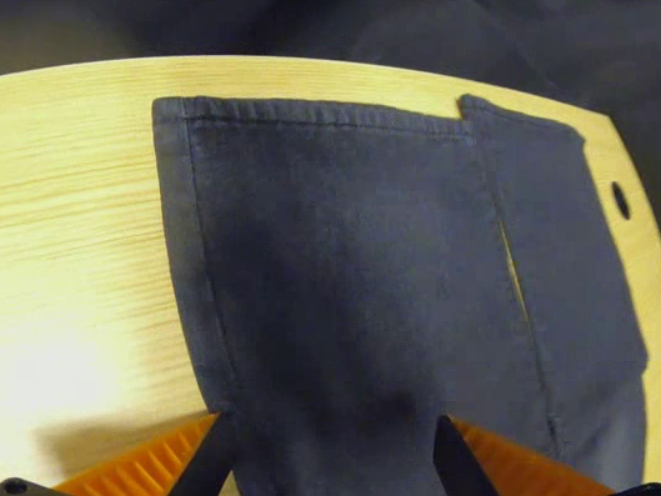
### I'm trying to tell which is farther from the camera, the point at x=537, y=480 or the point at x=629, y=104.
the point at x=629, y=104

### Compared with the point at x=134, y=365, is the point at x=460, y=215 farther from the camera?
yes

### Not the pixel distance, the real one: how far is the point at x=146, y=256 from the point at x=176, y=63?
approximately 12.9 centimetres

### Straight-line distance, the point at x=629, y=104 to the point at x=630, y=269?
approximately 35.5 centimetres

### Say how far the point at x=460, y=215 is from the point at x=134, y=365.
approximately 21.9 centimetres

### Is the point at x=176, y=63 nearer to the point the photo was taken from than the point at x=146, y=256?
no

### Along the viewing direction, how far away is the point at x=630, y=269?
approximately 40.9 centimetres

